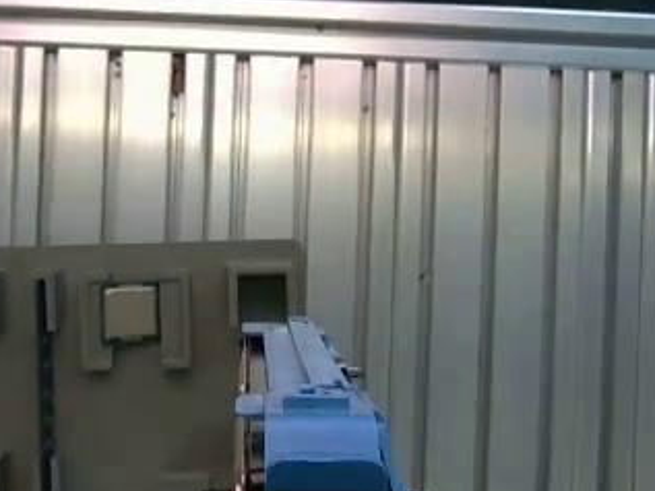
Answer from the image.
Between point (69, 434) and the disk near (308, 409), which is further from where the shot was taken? Point (69, 434) is the farther one.
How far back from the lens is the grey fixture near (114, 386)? It's 49.4 centimetres away.
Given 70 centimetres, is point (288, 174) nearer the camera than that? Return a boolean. True
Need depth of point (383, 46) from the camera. Depth: 51.5 centimetres.
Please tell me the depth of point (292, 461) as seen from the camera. 12.1 centimetres.
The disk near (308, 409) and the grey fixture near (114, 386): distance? Looks like 38.7 centimetres.
